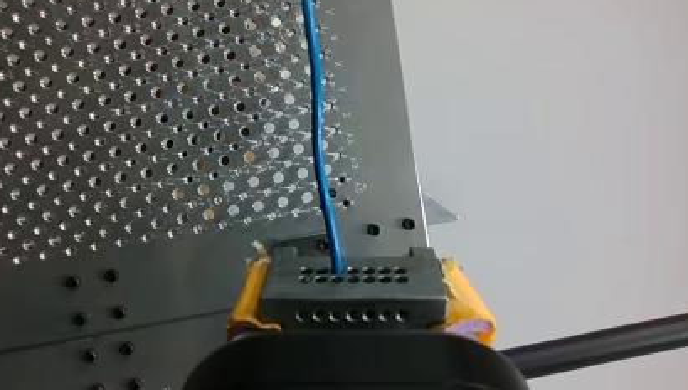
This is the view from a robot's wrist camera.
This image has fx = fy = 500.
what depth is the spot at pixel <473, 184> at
Maybe 0.446 m.
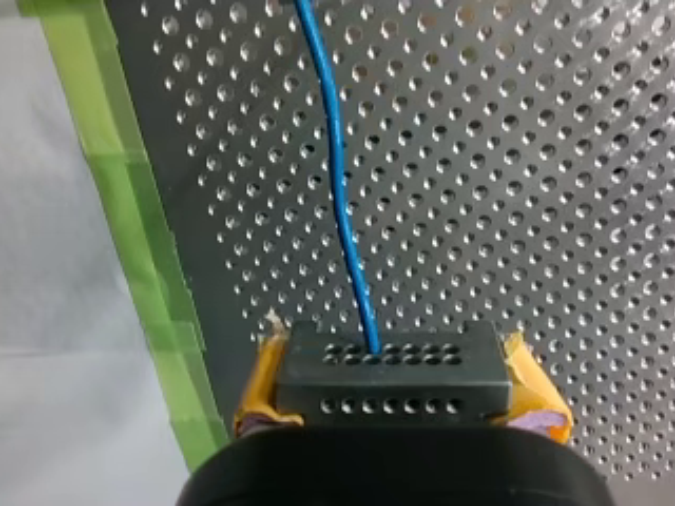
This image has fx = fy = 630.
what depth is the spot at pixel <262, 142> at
Maybe 0.388 m.
